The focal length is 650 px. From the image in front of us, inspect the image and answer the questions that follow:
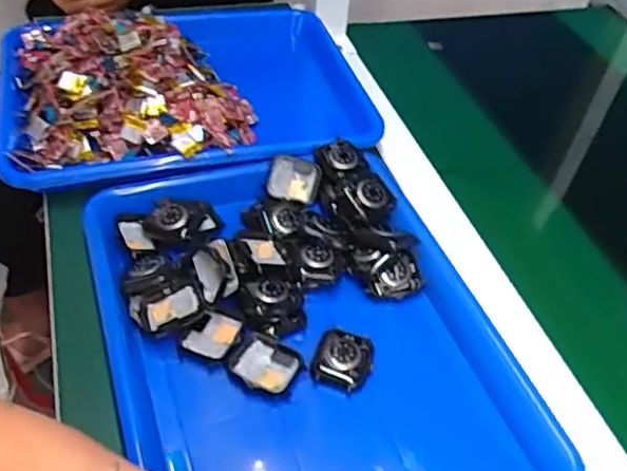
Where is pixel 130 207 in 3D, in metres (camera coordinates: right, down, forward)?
(-0.144, -0.022, 0.507)

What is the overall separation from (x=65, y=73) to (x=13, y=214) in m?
0.584

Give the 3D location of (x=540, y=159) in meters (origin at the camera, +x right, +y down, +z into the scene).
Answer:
(0.348, -0.115, 1.007)

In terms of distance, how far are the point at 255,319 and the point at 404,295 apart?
116 mm

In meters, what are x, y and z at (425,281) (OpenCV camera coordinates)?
(0.084, 0.035, 0.488)

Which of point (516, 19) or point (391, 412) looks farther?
point (516, 19)

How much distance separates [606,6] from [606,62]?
0.242ft

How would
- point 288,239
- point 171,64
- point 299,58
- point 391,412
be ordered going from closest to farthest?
point 391,412 < point 288,239 < point 171,64 < point 299,58

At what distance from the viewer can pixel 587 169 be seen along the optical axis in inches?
39.67

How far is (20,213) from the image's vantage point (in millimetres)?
1064

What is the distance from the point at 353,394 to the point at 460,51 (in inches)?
23.99

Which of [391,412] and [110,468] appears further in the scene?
[391,412]

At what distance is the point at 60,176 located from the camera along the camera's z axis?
1.687 feet

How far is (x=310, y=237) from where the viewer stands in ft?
1.592

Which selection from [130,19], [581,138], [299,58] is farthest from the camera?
[581,138]

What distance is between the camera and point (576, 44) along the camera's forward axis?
899 millimetres

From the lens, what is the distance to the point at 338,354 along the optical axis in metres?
0.433

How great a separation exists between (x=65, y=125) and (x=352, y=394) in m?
0.337

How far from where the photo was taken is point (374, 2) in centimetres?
139.8

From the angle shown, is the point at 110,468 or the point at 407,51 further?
the point at 407,51

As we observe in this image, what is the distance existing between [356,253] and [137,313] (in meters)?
0.166

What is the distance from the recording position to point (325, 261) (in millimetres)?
483

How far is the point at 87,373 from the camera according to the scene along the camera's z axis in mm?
611
